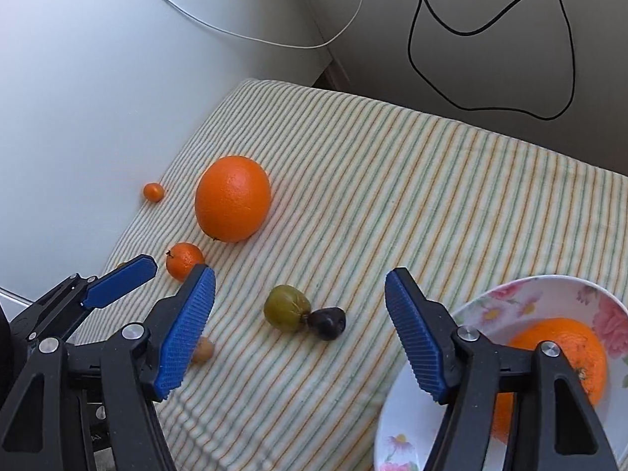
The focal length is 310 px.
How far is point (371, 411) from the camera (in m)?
0.158
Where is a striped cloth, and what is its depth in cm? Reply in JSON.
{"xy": [421, 186], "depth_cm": 22.4}
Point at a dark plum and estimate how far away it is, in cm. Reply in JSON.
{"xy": [327, 322], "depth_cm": 18.5}
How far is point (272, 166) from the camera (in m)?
0.301
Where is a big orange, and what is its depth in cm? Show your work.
Pixel: (233, 205)
Opposite edges: (219, 240), (246, 157)
Apparent size = √((246 - 219)² + (240 - 157)²) = 87 px
Real size ≈ 7.3 cm
Depth = focal length × real size / apparent size = 310 × 7.3 / 87 = 26.0 cm
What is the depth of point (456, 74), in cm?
38.9
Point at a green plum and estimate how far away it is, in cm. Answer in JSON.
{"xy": [287, 306], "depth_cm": 20.0}
